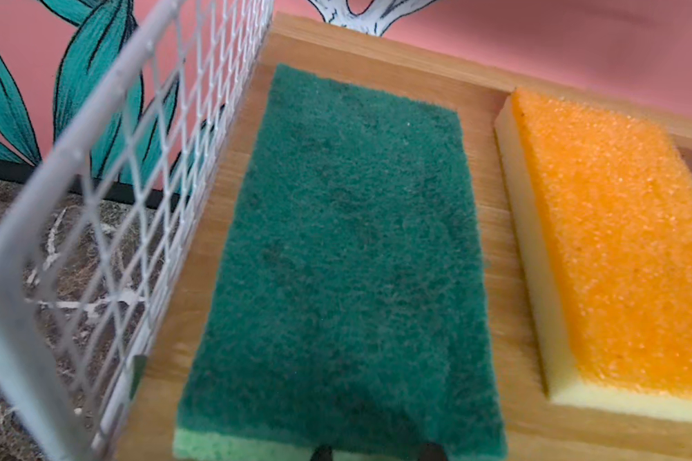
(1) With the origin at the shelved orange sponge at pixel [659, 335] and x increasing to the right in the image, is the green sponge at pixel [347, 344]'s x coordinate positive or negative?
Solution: Negative.
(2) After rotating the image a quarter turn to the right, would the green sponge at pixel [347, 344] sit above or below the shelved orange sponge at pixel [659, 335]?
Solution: Above.
